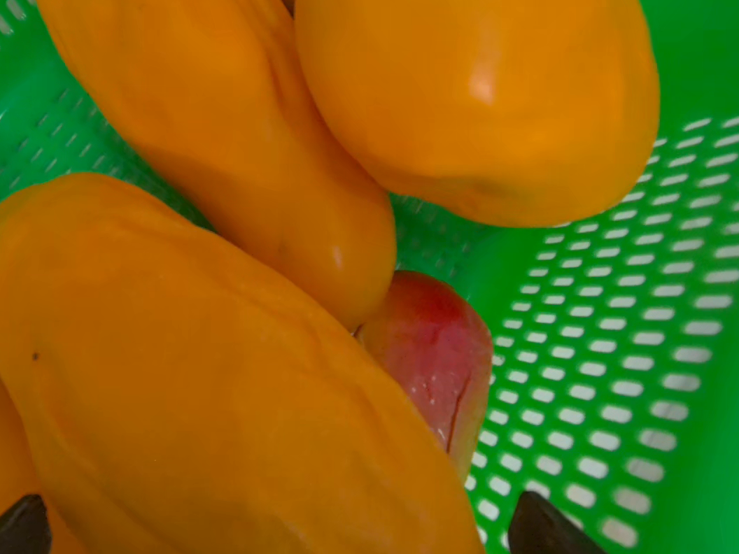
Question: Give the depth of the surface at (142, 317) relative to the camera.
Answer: approx. 8.0 cm

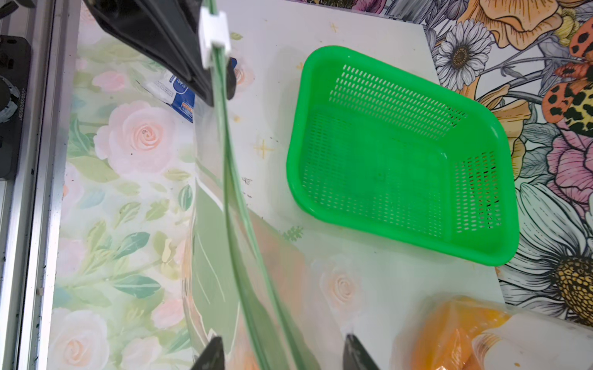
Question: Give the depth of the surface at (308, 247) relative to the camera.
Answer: approx. 39.5 cm

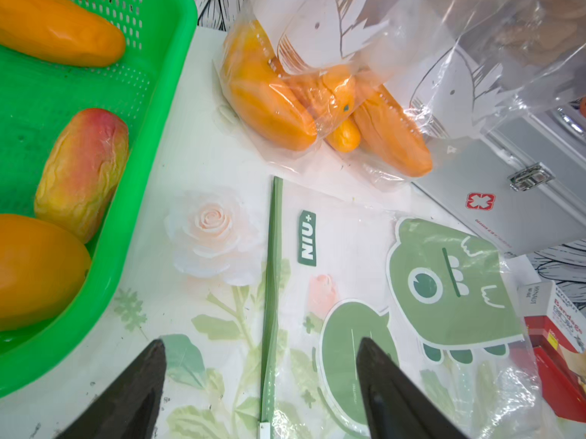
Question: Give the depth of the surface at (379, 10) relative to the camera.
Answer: approx. 21.2 cm

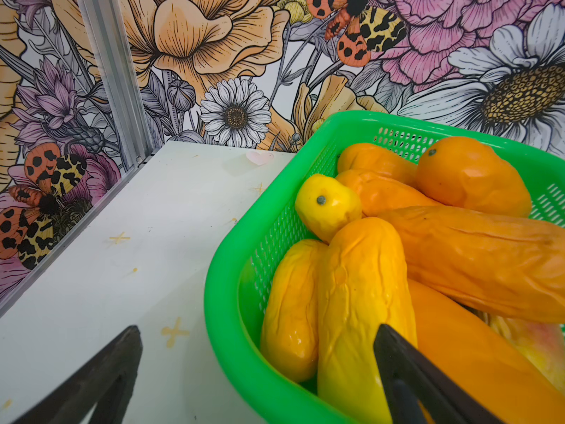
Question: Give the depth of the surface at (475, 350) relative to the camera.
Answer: approx. 14.8 cm

